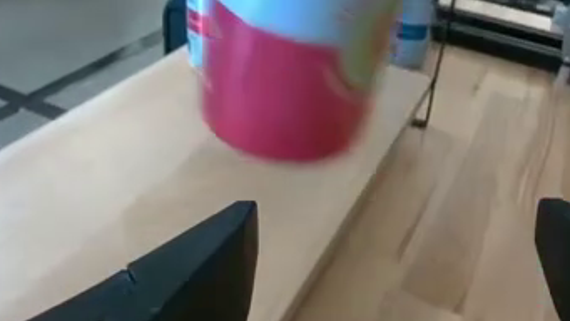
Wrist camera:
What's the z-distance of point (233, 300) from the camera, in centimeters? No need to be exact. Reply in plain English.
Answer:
Point (233, 300) sits about 9 cm away.
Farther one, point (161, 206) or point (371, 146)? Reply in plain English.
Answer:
It's point (371, 146).
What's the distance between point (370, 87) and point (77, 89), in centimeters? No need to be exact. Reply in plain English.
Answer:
I'd say 215 cm.
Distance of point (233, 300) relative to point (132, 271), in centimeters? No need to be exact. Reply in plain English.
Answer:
Somewhere around 2 cm.
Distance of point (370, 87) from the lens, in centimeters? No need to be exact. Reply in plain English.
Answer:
Point (370, 87) sits about 19 cm away.
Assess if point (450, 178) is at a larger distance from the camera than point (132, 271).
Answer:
Yes.
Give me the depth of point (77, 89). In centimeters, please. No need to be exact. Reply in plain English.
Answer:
Somewhere near 216 cm.
